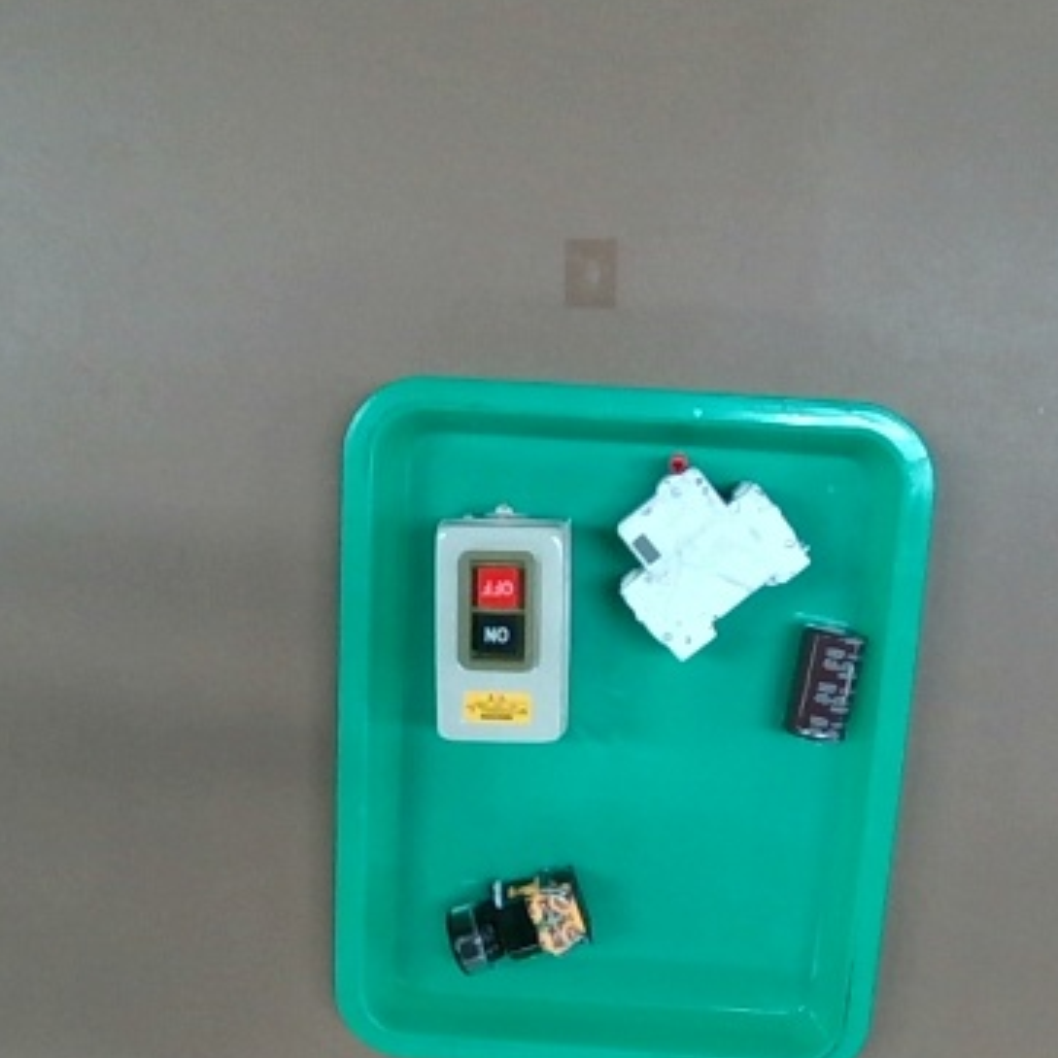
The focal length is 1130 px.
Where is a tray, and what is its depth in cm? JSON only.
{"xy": [724, 837], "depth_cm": 55.2}
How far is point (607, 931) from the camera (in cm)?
56.5
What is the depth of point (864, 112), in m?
0.484
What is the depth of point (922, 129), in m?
0.484
